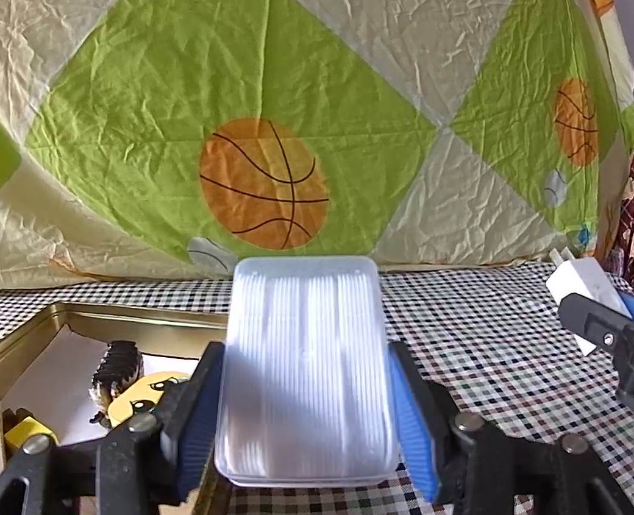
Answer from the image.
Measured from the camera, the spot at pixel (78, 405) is 22 centimetres away.
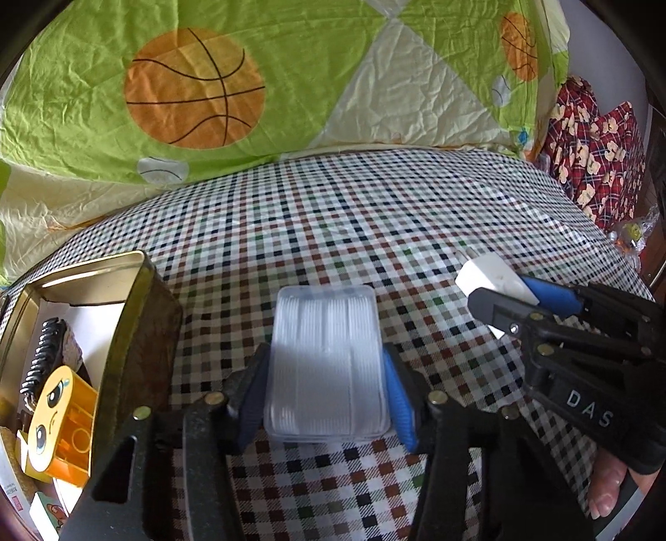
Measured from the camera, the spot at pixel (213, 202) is 25 centimetres away.
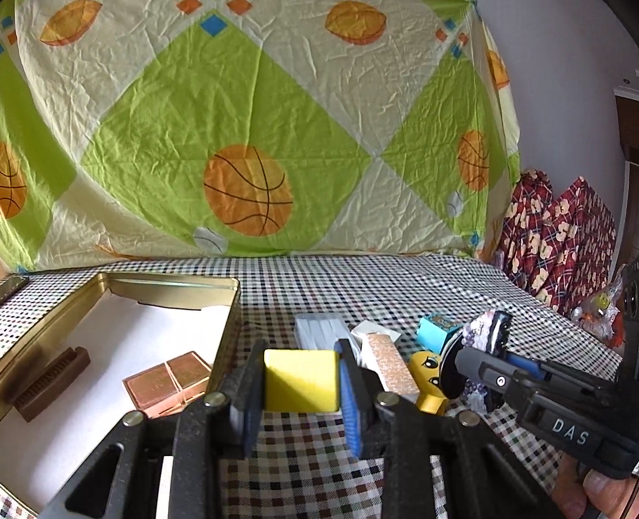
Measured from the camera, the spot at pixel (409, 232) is 59 centimetres away.
